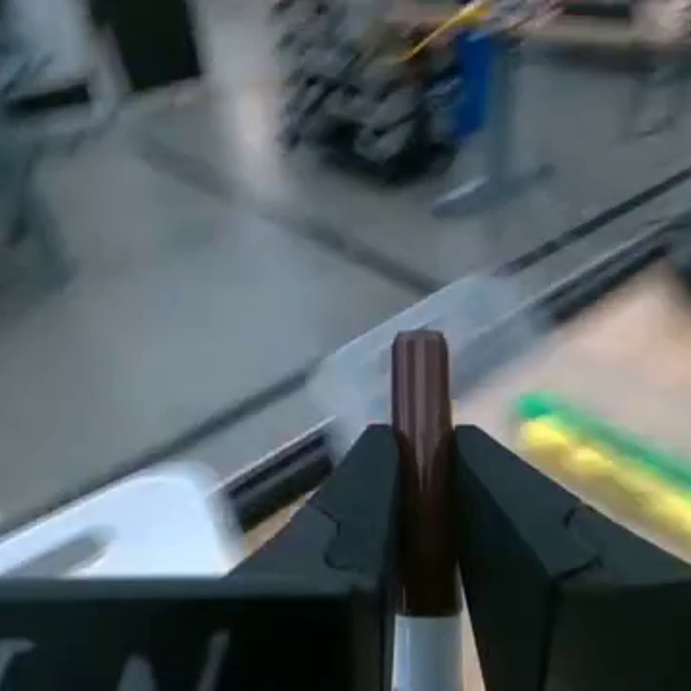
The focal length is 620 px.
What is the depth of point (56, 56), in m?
3.934
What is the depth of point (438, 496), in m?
0.097
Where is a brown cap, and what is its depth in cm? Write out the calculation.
Location: (419, 346)
Opposite edges: (418, 330), (430, 614)
Size in the image = sqrt((430 - 418)^2 + (614 - 330)^2) = 284 px
True size: about 4.6 cm
Distance = focal length * true size / size in the image = 620 * 4.6 / 284 = 10.0 cm
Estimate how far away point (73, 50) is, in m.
3.957
